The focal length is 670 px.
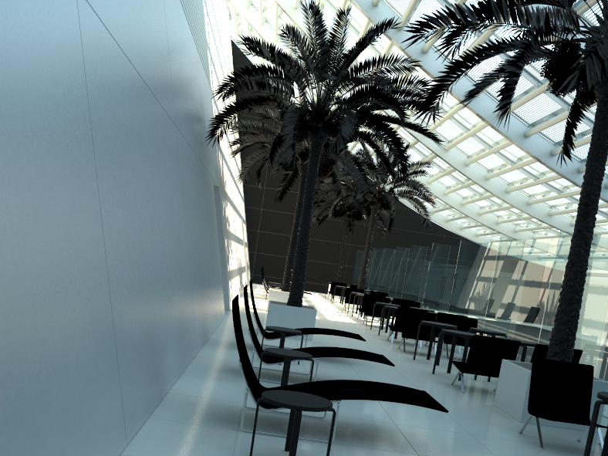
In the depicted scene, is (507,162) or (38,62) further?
(507,162)

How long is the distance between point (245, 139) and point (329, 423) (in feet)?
44.1

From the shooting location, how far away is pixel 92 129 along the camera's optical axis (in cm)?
496

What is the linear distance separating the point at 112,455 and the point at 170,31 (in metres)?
7.56

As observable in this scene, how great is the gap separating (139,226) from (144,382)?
1475mm

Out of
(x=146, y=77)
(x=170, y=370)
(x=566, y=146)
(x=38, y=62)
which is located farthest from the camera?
(x=566, y=146)

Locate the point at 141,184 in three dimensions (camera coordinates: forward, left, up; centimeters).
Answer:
(667, 158, 41)

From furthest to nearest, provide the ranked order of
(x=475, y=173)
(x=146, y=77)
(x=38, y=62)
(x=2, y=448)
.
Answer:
(x=475, y=173), (x=146, y=77), (x=38, y=62), (x=2, y=448)

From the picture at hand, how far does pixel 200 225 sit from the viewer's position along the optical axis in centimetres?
1223

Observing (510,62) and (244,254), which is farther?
(244,254)

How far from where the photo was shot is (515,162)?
23816 millimetres

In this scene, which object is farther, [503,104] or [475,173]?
[475,173]

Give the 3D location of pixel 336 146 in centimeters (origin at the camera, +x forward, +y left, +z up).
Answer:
(1267, -58, 144)

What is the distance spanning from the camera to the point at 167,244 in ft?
26.0

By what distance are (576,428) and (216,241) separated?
30.7 feet

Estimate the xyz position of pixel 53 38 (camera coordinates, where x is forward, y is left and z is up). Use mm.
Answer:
(4253, 1503, 1119)

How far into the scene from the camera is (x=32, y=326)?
3.22 meters

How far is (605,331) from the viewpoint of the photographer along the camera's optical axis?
1002 cm

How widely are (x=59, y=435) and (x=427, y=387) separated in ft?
23.7

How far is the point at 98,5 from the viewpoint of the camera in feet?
18.5

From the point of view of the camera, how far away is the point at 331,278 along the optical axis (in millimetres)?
39018

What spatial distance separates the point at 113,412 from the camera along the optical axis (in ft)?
15.0

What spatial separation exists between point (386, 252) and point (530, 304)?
49.7 ft
